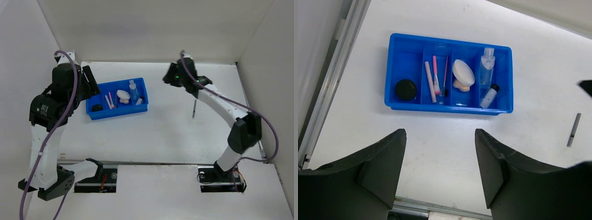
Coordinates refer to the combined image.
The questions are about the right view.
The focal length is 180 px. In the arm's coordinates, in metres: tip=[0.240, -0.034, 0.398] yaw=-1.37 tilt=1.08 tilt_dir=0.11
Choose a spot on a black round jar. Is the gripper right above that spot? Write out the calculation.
Black round jar: pixel (405, 89)
Spot straight below the gripper: (422, 142)
Error right in the image ≈ -0.051 m
Error up in the image ≈ 0.147 m
Image right, in the arm's axes = (cos(yaw), sin(yaw)) = (cos(-1.37), sin(-1.37)) = (0.199, -0.980)
Image up, in the arm's axes = (-sin(yaw), cos(yaw)) = (0.980, 0.199)
Move = error right · image right + error up · image up = -0.051 · (0.199, -0.980) + 0.147 · (0.980, 0.199) = (0.134, 0.079) m
Goal = tip + move = (0.240, -0.034) + (0.134, 0.079) = (0.374, 0.045) m
Length of the move = √(0.134² + 0.079²) = 0.156 m
Lined up (within 0.02 m)? 0.156 ≥ 0.02, so no
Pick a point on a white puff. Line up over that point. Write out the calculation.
White puff: pixel (463, 72)
Spot straight below the gripper: (422, 142)
Error right in the image ≈ 0.115 m
Error up in the image ≈ 0.200 m
Image right, in the arm's axes = (cos(yaw), sin(yaw)) = (cos(-1.37), sin(-1.37)) = (0.199, -0.980)
Image up, in the arm's axes = (-sin(yaw), cos(yaw)) = (0.980, 0.199)
Move = error right · image right + error up · image up = 0.115 · (0.199, -0.980) + 0.200 · (0.980, 0.199) = (0.219, -0.073) m
Goal = tip + move = (0.240, -0.034) + (0.219, -0.073) = (0.459, -0.107) m
Length of the move = √(0.219² + (-0.073)²) = 0.231 m
Lined up before moving (within 0.02 m)? 0.231 ≥ 0.02, so no
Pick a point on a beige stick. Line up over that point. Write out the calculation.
Beige stick: pixel (430, 81)
Spot straight below the gripper: (422, 142)
Error right in the image ≈ 0.022 m
Error up in the image ≈ 0.181 m
Image right, in the arm's axes = (cos(yaw), sin(yaw)) = (cos(-1.37), sin(-1.37)) = (0.199, -0.980)
Image up, in the arm's axes = (-sin(yaw), cos(yaw)) = (0.980, 0.199)
Move = error right · image right + error up · image up = 0.022 · (0.199, -0.980) + 0.181 · (0.980, 0.199) = (0.182, 0.014) m
Goal = tip + move = (0.240, -0.034) + (0.182, 0.014) = (0.422, -0.020) m
Length of the move = √(0.182² + 0.014²) = 0.183 m
Lined up before moving (within 0.02 m)? 0.183 ≥ 0.02, so no
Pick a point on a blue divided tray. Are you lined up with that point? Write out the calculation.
Blue divided tray: pixel (405, 63)
Spot straight below the gripper: (422, 142)
Error right in the image ≈ -0.054 m
Error up in the image ≈ 0.239 m
Image right, in the arm's axes = (cos(yaw), sin(yaw)) = (cos(-1.37), sin(-1.37)) = (0.199, -0.980)
Image up, in the arm's axes = (-sin(yaw), cos(yaw)) = (0.980, 0.199)
Move = error right · image right + error up · image up = -0.054 · (0.199, -0.980) + 0.239 · (0.980, 0.199) = (0.223, 0.100) m
Goal = tip + move = (0.240, -0.034) + (0.223, 0.100) = (0.463, 0.066) m
Length of the move = √(0.223² + 0.100²) = 0.244 m
Lined up (within 0.02 m)? 0.244 ≥ 0.02, so no
